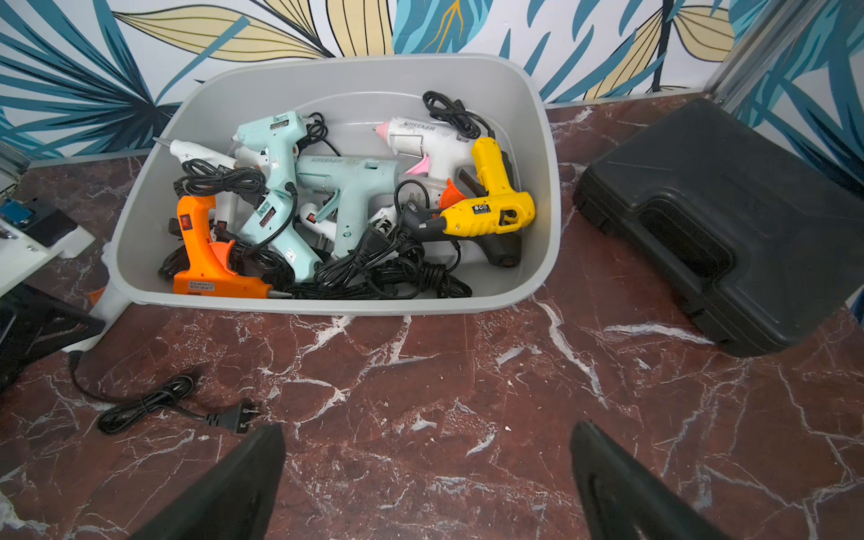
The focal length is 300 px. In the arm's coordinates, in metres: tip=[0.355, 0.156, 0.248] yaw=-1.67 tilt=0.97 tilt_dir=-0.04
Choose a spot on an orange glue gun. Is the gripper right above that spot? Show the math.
Orange glue gun: at (208, 278)
Going straight down, the gripper lands at: (445, 443)
Gap right in the image ≈ -0.251 m
Gap up in the image ≈ 0.144 m
Image right, in the arm's axes = (cos(yaw), sin(yaw)) = (cos(-1.67), sin(-1.67)) = (-0.099, -0.995)
Image up, in the arm's axes = (-sin(yaw), cos(yaw)) = (0.995, -0.099)
Move = gap right × image right + gap up × image up = -0.251 × (-0.099, -0.995) + 0.144 × (0.995, -0.099) = (0.168, 0.235) m
Target = tip + move = (0.355, 0.156) + (0.168, 0.235) = (0.523, 0.391) m
Length of the move = √(0.168² + 0.235²) = 0.289 m
Lined up (within 0.02 m)? 0.289 ≥ 0.02, so no
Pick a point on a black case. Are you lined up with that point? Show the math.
Black case: at (745, 226)
Going straight down, the gripper lands at: (445, 443)
Gap right in the image ≈ 0.298 m
Gap up in the image ≈ 0.174 m
Image right, in the arm's axes = (cos(yaw), sin(yaw)) = (cos(-1.67), sin(-1.67)) = (-0.099, -0.995)
Image up, in the arm's axes = (-sin(yaw), cos(yaw)) = (0.995, -0.099)
Move = gap right × image right + gap up × image up = 0.298 × (-0.099, -0.995) + 0.174 × (0.995, -0.099) = (0.144, -0.314) m
Target = tip + move = (0.355, 0.156) + (0.144, -0.314) = (0.499, -0.158) m
Length of the move = √(0.144² + (-0.314)²) = 0.345 m
Lined up (within 0.02 m)? 0.345 ≥ 0.02, so no
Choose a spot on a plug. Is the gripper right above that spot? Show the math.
Plug: at (235, 419)
Going straight down, the gripper lands at: (445, 443)
Gap right in the image ≈ -0.218 m
Gap up in the image ≈ 0.019 m
Image right, in the arm's axes = (cos(yaw), sin(yaw)) = (cos(-1.67), sin(-1.67)) = (-0.099, -0.995)
Image up, in the arm's axes = (-sin(yaw), cos(yaw)) = (0.995, -0.099)
Move = gap right × image right + gap up × image up = -0.218 × (-0.099, -0.995) + 0.019 × (0.995, -0.099) = (0.040, 0.215) m
Target = tip + move = (0.355, 0.156) + (0.040, 0.215) = (0.395, 0.371) m
Length of the move = √(0.040² + 0.215²) = 0.219 m
Lined up (within 0.02 m)? 0.219 ≥ 0.02, so no
